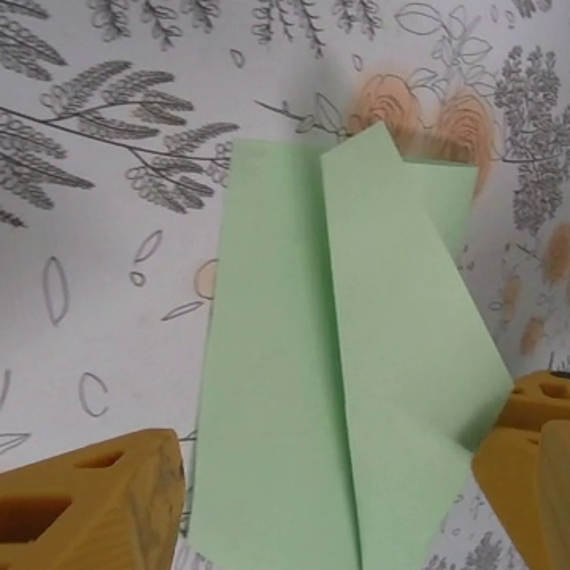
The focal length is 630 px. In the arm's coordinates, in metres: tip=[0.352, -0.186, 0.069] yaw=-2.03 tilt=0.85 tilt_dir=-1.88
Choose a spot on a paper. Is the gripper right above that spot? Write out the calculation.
Paper: at (273, 480)
Going straight down, the gripper lands at: (148, 331)
Offset right in the picture ≈ 0.031 m
Offset up in the picture ≈ -0.061 m
Picture right, in the arm's axes = (cos(yaw), sin(yaw)) = (cos(-2.03), sin(-2.03)) = (-0.443, -0.896)
Picture up, in the arm's axes = (-sin(yaw), cos(yaw)) = (0.896, -0.443)
Move = offset right · picture right + offset up · picture up = 0.031 · (-0.443, -0.896) + (-0.061) · (0.896, -0.443) = (-0.068, -0.001) m
Target = tip + move = (0.352, -0.186) + (-0.068, -0.001) = (0.284, -0.187) m
Length of the move = √((-0.068)² + (-0.001)²) = 0.068 m
Lined up (within 0.02 m)? 0.068 ≥ 0.02, so no
